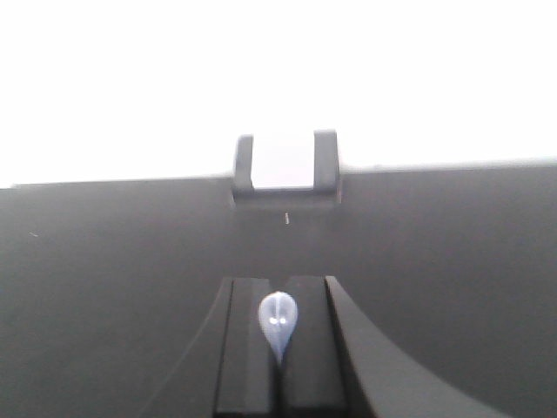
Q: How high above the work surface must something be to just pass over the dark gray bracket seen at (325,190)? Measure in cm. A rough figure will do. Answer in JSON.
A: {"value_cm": 6}
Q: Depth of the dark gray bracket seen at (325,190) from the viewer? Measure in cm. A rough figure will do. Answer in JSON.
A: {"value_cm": 59}
